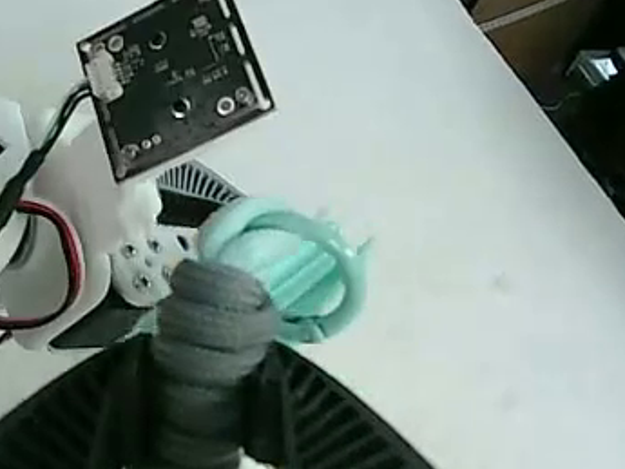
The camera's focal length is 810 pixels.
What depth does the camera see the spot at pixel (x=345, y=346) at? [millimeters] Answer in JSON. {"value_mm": 442}
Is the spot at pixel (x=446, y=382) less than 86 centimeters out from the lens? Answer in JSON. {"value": true}
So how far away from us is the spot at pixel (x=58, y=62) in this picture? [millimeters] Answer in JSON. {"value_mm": 463}
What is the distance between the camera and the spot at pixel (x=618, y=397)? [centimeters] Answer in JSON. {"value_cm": 49.3}
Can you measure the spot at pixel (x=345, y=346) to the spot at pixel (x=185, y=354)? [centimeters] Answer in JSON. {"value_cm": 32.1}
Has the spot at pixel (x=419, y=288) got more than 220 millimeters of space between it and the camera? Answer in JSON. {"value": true}
